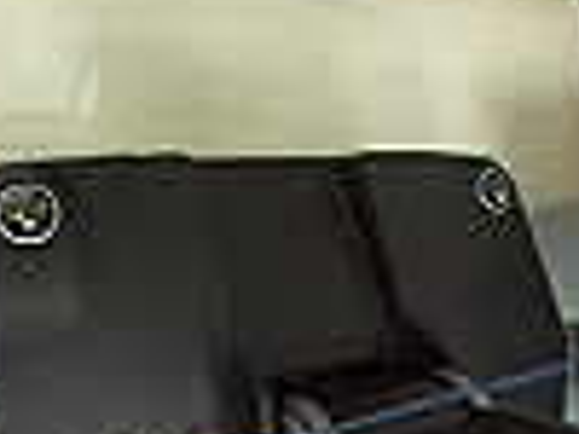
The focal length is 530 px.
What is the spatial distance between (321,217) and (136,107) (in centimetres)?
37.8

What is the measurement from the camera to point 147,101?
0.811 m

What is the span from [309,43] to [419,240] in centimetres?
52.3

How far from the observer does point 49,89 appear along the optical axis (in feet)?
2.425

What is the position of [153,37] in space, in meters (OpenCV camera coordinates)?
(-0.221, -0.292, 0.838)

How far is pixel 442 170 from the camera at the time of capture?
65.7cm

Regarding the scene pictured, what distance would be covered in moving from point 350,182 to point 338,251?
0.273ft

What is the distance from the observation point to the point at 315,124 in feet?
3.125

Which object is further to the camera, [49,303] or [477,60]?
[477,60]

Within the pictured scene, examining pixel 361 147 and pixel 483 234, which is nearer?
pixel 483 234

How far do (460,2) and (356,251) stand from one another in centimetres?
82.9

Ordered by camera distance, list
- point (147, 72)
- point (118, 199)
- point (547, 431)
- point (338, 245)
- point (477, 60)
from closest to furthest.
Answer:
1. point (547, 431)
2. point (118, 199)
3. point (338, 245)
4. point (147, 72)
5. point (477, 60)

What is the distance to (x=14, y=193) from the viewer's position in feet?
1.368

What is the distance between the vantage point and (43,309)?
1.357 feet

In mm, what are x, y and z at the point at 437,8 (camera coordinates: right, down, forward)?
(301, -434, 1162)

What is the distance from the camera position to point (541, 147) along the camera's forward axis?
122.1 centimetres

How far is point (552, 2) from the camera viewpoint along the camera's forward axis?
135.3cm

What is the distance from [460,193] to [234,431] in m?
0.391

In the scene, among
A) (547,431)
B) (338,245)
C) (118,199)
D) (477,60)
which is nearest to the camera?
(547,431)

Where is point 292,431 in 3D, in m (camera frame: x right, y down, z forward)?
(0.001, 0.164, 0.401)

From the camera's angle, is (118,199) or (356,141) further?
(356,141)

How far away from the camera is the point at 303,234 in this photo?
581 mm

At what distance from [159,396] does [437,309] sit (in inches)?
12.30
